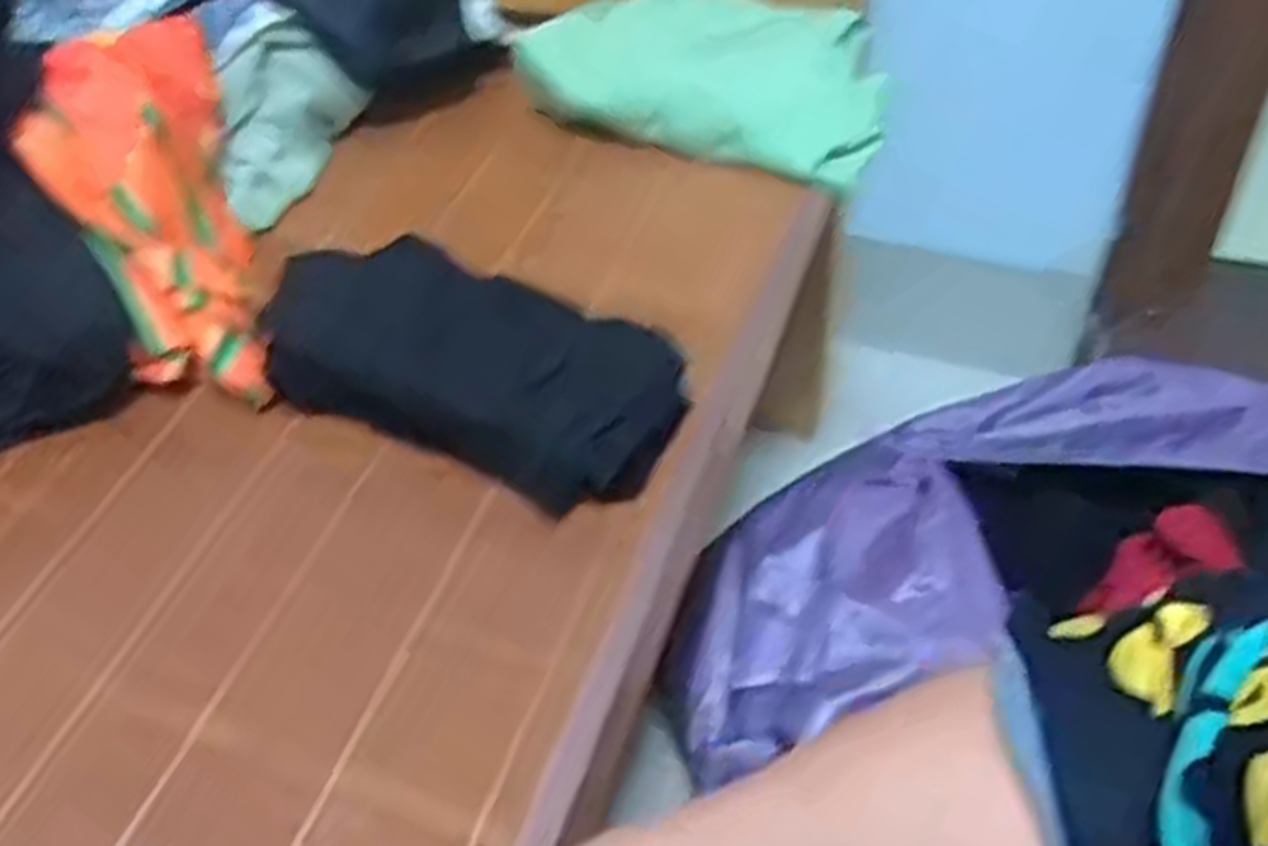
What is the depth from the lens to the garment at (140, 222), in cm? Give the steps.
Edges: (168, 17), (257, 407)
Physical size across the line of sight ≈ 21.6 cm
Apparent size = √((257 − 168)² + (407 − 17)²) = 400 px
Focal length ≈ 1210 px
Depth = focal length × physical size ÷ apparent size = 1210 × 21.6 ÷ 400 = 65.3 cm
